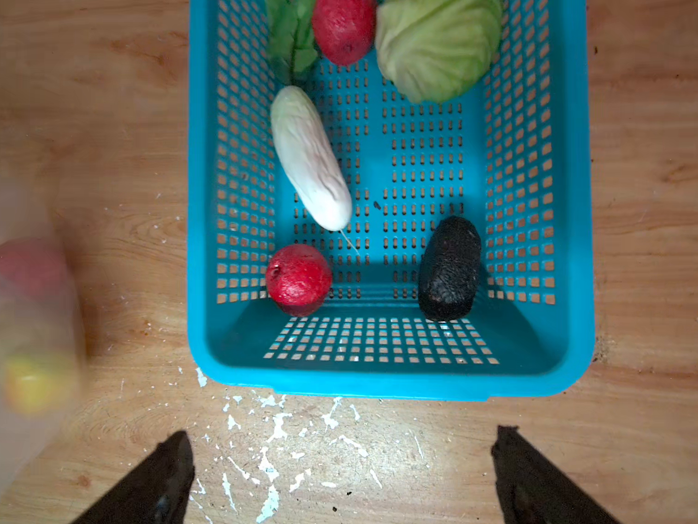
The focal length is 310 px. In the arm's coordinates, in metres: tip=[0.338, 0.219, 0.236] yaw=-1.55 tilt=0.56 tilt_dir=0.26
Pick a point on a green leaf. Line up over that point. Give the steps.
Green leaf: pixel (290, 43)
Going straight down, the gripper lands at: (367, 356)
Error right in the picture ≈ -0.072 m
Error up in the picture ≈ 0.260 m
Picture right, in the arm's axes = (cos(yaw), sin(yaw)) = (cos(-1.55), sin(-1.55)) = (0.021, -1.000)
Picture up, in the arm's axes = (-sin(yaw), cos(yaw)) = (1.000, 0.021)
Move = error right × picture right + error up × picture up = -0.072 × (0.021, -1.000) + 0.260 × (1.000, 0.021) = (0.258, 0.077) m
New position = tip + move = (0.338, 0.219) + (0.258, 0.077) = (0.596, 0.296) m
Length of the move = √(0.258² + 0.077²) = 0.269 m
Lined up before moving (within 0.02 m)? 0.269 ≥ 0.02, so no
